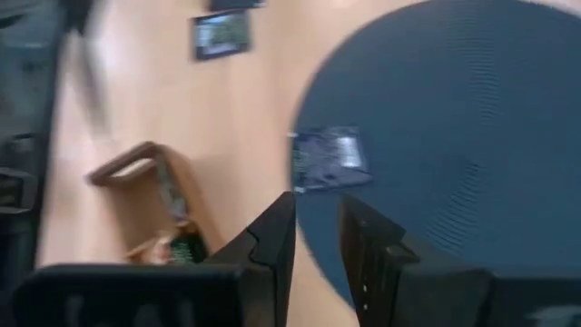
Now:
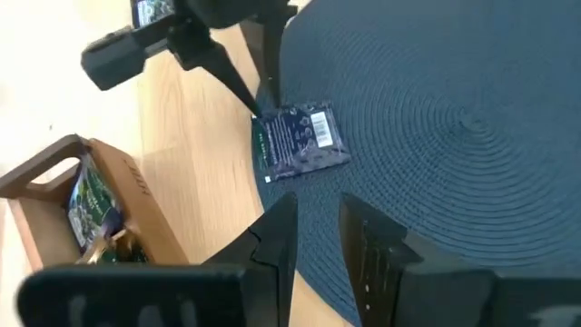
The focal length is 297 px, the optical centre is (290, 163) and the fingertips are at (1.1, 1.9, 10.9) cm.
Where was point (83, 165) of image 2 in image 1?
[156, 164]
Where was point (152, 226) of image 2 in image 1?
[205, 218]
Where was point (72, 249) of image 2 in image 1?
[141, 230]
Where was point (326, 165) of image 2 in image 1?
[349, 183]
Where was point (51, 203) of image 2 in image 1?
[126, 192]
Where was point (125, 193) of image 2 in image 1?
[187, 190]
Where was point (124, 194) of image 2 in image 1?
[186, 192]
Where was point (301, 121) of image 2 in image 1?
[329, 142]
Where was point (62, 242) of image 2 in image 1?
[134, 224]
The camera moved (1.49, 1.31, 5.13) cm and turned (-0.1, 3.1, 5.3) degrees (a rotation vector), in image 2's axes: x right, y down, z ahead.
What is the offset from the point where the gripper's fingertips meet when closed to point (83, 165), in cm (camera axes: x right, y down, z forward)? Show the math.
Same point in image 1: (156, 164)
Lens distortion: small
With the camera's turn undone = (156, 164) rotated by (0.1, -3.1, -5.3) degrees = (137, 177)
Parallax in x = 137 - 83 = 54 px
Pixels from centre = 137 - 290 = -153 px
Depth = (focal length * move right - pixels from centre * move ahead) / parallax = (297 * 1.49 - (-153) * 5.13) / 54 = (442.53 - (-784.89)) / 54 = 1227.42 / 54 = 22.7 cm
Right of the camera: about -16.1 cm
Down from the camera: about 0.2 cm
Offset = (right, down, depth) - fingertips = (-16.1, 0.2, 22.7) - (1.1, 1.9, 10.9) = (-17.2, -1.7, 11.8) cm
Between the fingers? no
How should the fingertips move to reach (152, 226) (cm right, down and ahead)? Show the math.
Same point in image 1: (205, 218)
Lens distortion: small
With the camera's turn undone = (205, 218) rotated by (0.1, -3.1, -5.3) degrees = (193, 227)
Parallax in x = 193 - 152 = 41 px
Pixels from centre = 193 - 290 = -97 px
Depth = (focal length * move right - pixels from centre * move ahead) / parallax = (297 * 1.49 - (-97) * 5.13) / 41 = (442.53 - (-497.61)) / 41 = 940.14 / 41 = 22.9 cm
Right of the camera = (x - centre x) * depth / focal length = (152 - 290) * 22.9 / 297 = -10.6 cm
Down from the camera = (y - centre y) * depth / focal length = (226 - 163) * 22.9 / 297 = 4.9 cm
Offset = (right, down, depth) - fingertips = (-10.6, 4.9, 22.9) - (1.1, 1.9, 10.9) = (-11.7, 3.0, 12.0) cm
Between the fingers? no
